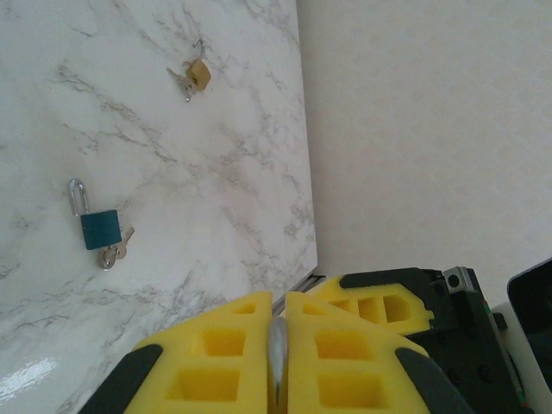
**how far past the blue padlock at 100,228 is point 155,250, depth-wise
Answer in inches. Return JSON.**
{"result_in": 2.4}

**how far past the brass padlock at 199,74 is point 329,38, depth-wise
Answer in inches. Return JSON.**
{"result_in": 15.6}

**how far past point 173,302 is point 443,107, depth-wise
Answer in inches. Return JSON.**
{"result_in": 14.4}

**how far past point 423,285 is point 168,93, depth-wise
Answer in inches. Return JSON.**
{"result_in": 7.0}

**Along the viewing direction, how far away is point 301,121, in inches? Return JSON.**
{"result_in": 27.6}

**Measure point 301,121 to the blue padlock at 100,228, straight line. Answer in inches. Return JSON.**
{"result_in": 21.1}

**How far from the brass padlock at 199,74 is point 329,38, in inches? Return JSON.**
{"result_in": 19.8}

